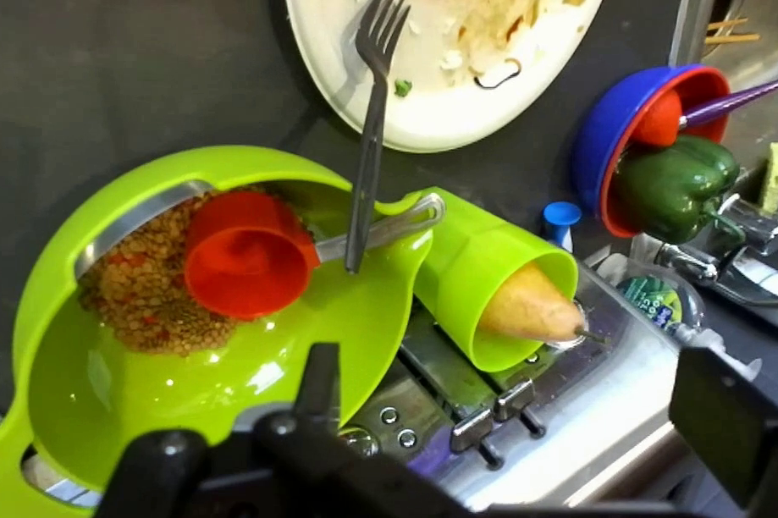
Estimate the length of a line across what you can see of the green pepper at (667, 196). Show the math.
True span ≈ 7.9 cm
Edges: (652, 235), (691, 136)
Span in pixels = √((691 − 652)² + (235 − 136)²) = 106 px
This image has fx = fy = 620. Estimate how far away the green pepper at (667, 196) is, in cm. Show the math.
Depth = focal length × true span ÷ span in pixels = 620 × 7.9 ÷ 106 = 46.2 cm
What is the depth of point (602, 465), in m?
0.37
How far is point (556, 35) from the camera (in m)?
0.39
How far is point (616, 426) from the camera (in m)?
0.38
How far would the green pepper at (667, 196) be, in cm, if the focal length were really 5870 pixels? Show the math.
Depth = focal length × true span ÷ span in pixels = 5870 × 7.9 ÷ 106 = 437.5 cm
